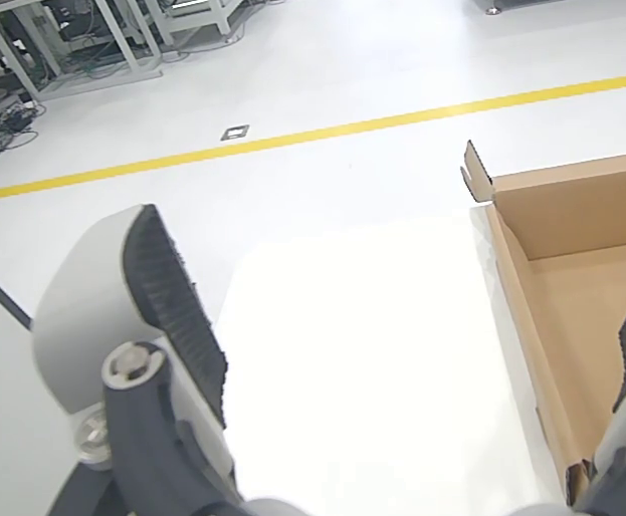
Point 610,281 is it farther from camera than point 96,122? Answer in JSON.
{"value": false}
Point 555,87 is it farther from camera than point 620,457? Answer in JSON.
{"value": true}
Point 389,234 is it farther from camera than point 498,211? Answer in JSON.
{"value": true}
